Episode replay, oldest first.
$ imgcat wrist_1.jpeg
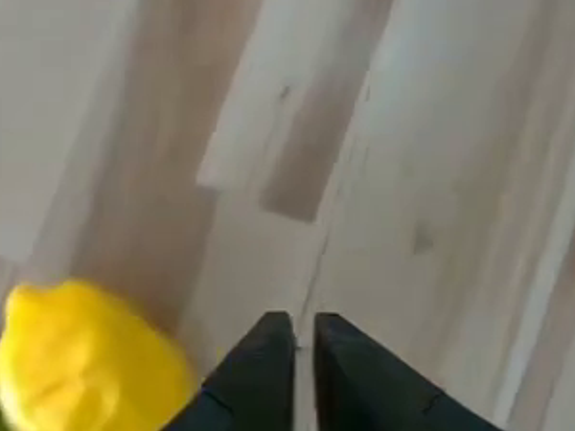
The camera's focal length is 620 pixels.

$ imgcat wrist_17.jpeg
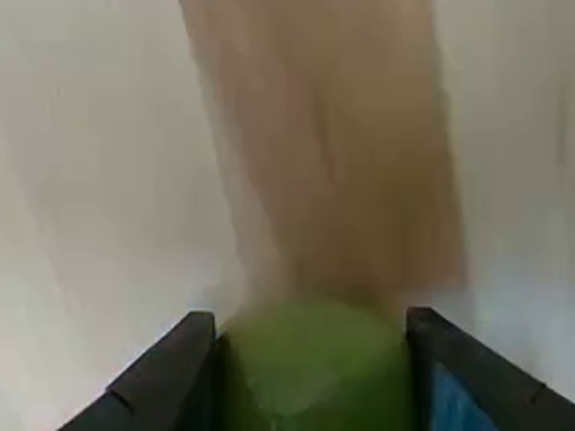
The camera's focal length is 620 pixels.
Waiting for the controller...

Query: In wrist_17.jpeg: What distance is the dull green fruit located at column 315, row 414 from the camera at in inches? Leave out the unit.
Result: 3.4
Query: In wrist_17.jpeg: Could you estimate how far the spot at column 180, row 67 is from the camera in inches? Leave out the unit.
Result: 4.2
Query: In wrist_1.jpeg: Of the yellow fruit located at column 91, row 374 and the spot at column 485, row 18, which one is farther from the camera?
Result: spot at column 485, row 18
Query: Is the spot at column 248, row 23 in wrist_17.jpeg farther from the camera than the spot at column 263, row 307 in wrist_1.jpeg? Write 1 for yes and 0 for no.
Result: 0
